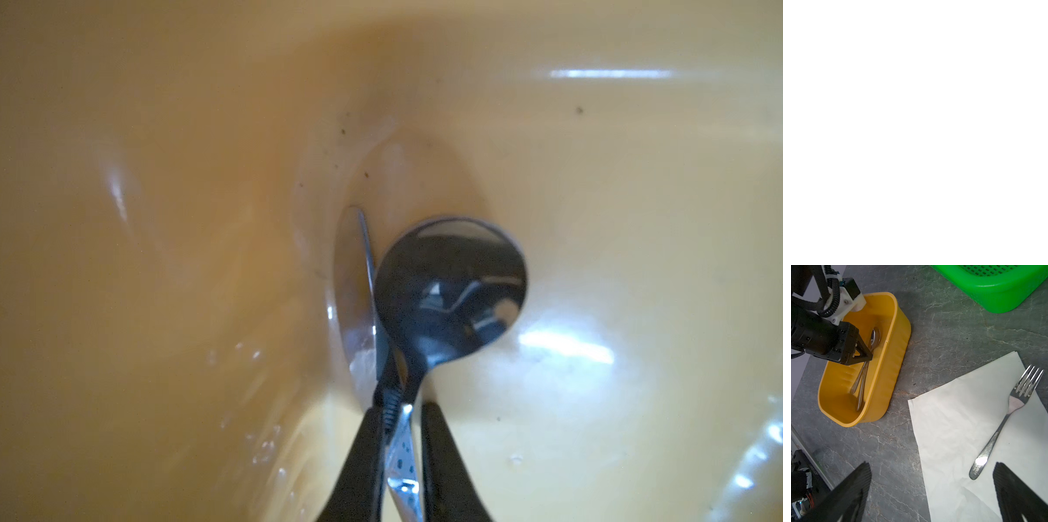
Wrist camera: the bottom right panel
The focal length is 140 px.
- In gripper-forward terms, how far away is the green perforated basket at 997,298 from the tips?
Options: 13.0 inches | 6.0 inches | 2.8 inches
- 6.0 inches
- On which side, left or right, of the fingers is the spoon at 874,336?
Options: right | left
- left
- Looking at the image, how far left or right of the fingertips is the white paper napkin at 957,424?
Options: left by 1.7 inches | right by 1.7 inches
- right by 1.7 inches
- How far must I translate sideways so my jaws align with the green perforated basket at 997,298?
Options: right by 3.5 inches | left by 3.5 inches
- right by 3.5 inches
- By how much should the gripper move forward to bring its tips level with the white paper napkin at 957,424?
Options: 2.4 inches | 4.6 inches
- 4.6 inches
